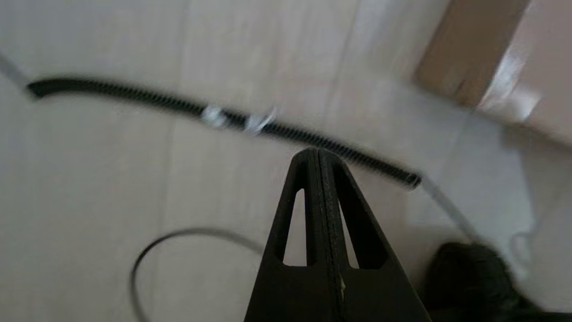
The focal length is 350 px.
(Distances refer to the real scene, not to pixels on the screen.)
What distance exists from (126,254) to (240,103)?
0.32 meters

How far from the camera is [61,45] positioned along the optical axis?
452 millimetres

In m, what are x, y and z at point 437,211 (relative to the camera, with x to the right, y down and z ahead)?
(0.246, 0.082, 0.569)

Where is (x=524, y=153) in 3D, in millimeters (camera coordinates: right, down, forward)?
(362, -12, 530)

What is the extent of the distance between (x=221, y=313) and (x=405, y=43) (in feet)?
1.78

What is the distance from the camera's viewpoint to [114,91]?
47.0 centimetres

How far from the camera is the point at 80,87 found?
18.32 inches

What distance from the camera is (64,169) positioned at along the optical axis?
1.700ft

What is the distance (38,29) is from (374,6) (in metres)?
0.42

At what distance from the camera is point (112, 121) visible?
0.49 metres

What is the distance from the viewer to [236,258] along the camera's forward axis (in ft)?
1.94

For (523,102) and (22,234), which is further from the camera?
(22,234)

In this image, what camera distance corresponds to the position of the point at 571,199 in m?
0.57

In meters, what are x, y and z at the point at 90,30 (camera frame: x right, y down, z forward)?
(-0.244, -0.163, 0.446)

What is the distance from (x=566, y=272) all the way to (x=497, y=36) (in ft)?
1.74

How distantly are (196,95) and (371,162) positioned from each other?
0.849 feet

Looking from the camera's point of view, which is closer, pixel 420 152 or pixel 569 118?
pixel 569 118

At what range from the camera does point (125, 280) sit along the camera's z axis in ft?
1.97

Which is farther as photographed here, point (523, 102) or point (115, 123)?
point (115, 123)

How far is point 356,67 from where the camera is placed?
0.48m

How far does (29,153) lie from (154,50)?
24.4 centimetres
